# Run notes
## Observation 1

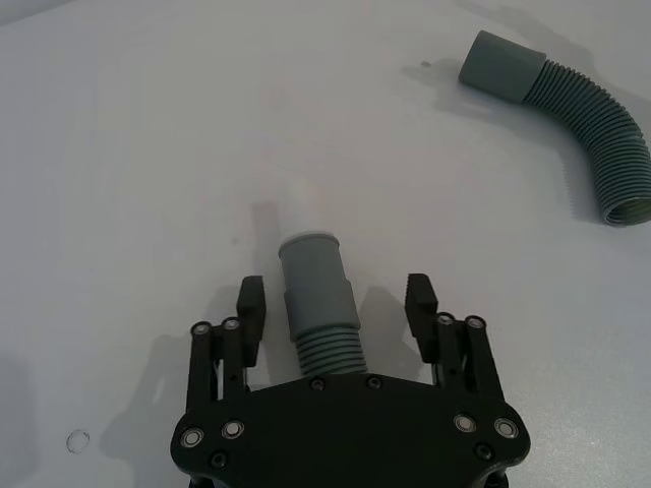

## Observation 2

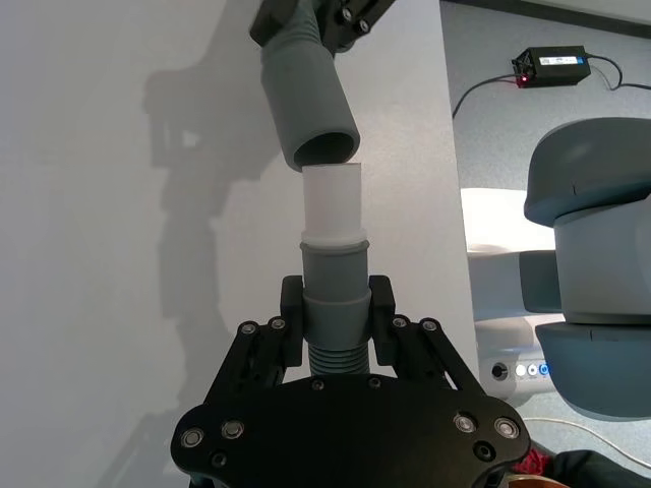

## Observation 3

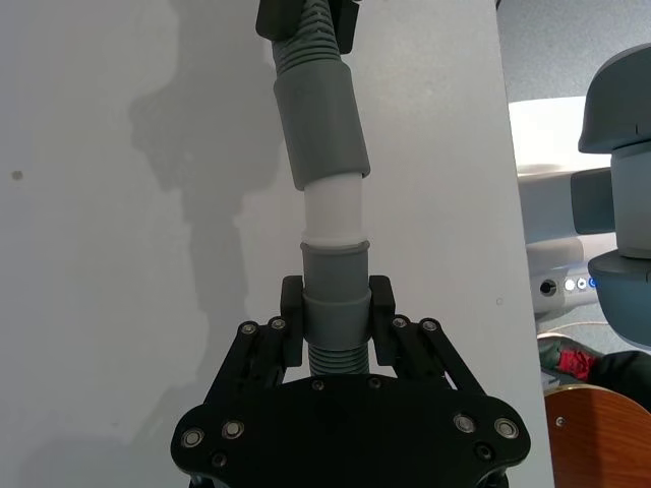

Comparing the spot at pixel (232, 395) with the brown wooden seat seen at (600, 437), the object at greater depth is the brown wooden seat seen at (600, 437).
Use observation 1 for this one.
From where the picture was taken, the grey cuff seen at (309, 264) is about 16 cm away.
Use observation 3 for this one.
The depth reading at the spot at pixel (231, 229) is 25 cm.
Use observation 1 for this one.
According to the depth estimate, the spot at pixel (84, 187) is 17 cm from the camera.
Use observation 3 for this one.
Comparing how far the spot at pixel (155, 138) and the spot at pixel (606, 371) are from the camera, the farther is the spot at pixel (606, 371).
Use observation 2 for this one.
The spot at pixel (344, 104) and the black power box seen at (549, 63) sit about 141 cm from each other.
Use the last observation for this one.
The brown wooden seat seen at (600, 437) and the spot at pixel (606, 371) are 41 cm apart.
